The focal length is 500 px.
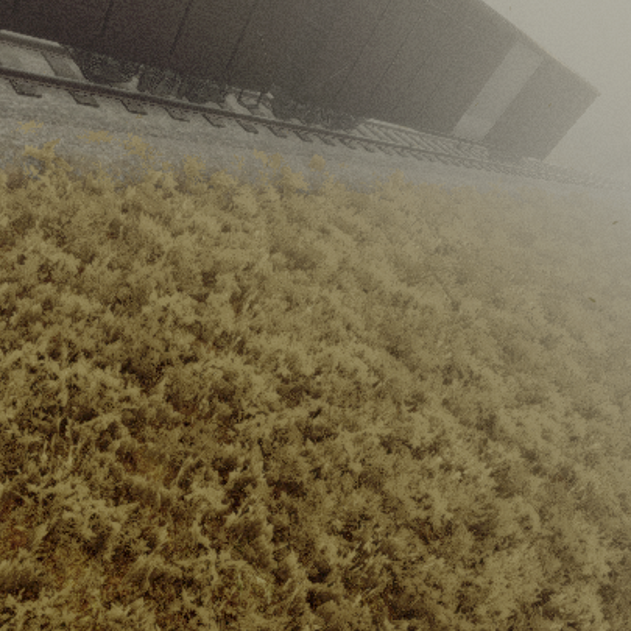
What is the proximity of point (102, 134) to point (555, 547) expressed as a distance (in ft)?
28.9

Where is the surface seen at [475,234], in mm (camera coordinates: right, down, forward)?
(4516, -2428, 14769)

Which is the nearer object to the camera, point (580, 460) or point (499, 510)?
point (499, 510)

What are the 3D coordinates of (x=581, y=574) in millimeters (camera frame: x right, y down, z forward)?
(3180, 3069, 7067)

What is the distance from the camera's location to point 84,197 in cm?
632

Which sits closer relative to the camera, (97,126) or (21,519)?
(21,519)

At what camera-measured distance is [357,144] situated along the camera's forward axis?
601 inches

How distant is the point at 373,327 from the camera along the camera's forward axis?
334 inches

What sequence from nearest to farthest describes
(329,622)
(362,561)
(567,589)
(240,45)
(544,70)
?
(329,622) → (362,561) → (567,589) → (240,45) → (544,70)

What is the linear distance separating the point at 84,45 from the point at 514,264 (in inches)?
461

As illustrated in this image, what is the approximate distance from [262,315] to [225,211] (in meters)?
2.62

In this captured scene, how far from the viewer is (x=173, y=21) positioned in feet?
25.2

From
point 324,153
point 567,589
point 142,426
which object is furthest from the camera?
point 324,153

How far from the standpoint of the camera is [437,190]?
16.1 m

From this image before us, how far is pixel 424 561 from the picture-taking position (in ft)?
20.3

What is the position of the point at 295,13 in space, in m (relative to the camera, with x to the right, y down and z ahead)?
(-0.40, -6.01, 9.16)

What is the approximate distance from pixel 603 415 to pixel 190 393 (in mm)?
8403

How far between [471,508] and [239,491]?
9.79 ft

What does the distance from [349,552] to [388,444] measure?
195 cm

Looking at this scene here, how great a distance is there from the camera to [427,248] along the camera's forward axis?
12676 mm

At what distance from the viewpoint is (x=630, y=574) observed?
7996 mm

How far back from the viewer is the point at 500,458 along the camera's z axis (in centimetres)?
733

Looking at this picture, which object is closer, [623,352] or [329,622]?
[329,622]
